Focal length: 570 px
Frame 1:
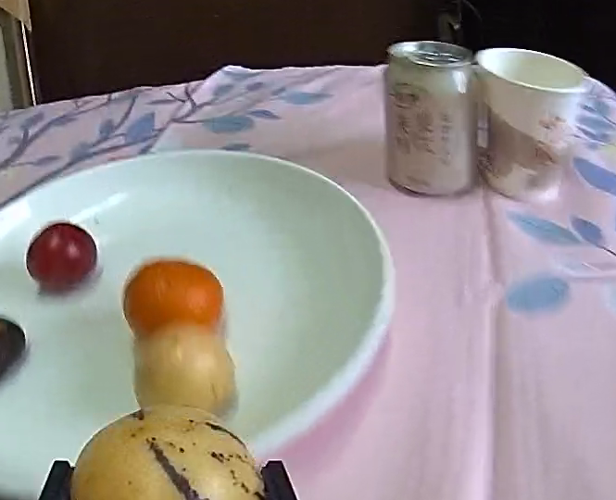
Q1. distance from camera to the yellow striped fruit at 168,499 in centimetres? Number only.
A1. 9.0

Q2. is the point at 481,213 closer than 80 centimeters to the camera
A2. yes

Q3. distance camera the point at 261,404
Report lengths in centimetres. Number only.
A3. 23.3

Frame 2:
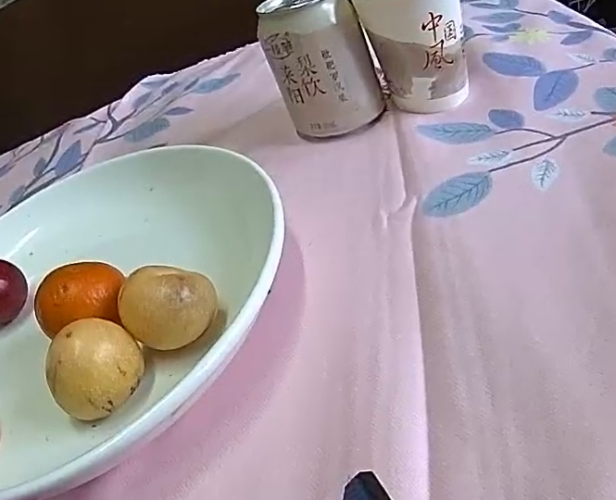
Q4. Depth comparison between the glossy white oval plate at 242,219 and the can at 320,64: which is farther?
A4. can

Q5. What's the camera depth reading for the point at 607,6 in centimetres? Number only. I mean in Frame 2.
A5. 96.2

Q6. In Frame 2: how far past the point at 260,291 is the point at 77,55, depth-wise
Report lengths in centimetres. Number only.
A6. 85.7

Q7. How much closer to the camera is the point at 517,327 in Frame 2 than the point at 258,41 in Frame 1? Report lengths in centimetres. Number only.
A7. 89.3

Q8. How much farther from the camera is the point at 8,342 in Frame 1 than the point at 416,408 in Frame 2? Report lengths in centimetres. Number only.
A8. 5.5

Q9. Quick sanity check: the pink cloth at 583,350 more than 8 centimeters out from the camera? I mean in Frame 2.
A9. yes

